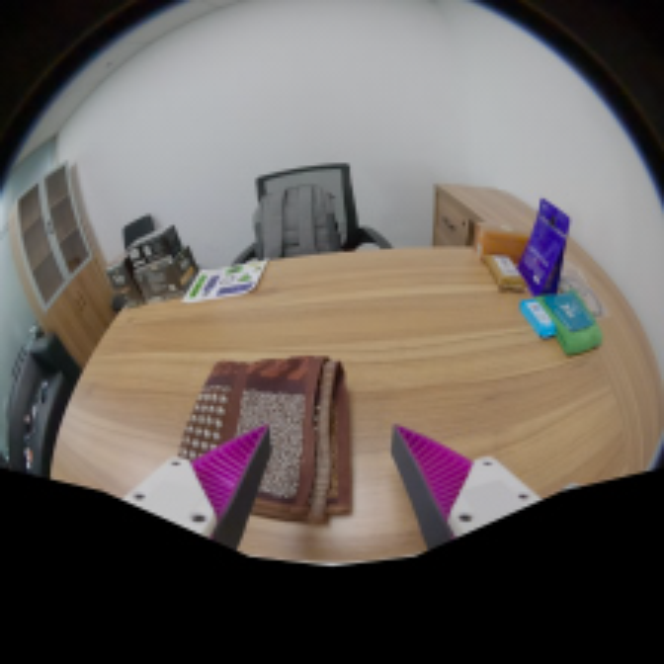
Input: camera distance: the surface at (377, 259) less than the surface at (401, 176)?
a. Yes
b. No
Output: a
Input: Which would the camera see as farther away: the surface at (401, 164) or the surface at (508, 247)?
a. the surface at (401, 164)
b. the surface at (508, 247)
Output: a
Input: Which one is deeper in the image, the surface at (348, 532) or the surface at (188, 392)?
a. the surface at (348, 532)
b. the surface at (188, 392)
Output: b
